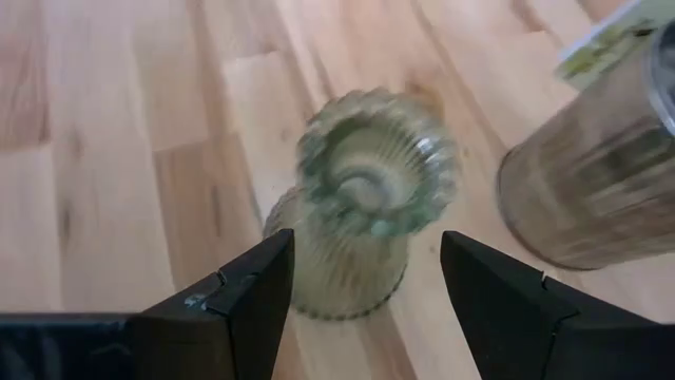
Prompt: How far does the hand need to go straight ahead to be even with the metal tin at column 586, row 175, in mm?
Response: 29 mm

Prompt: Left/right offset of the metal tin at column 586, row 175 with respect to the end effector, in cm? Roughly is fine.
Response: right by 9 cm

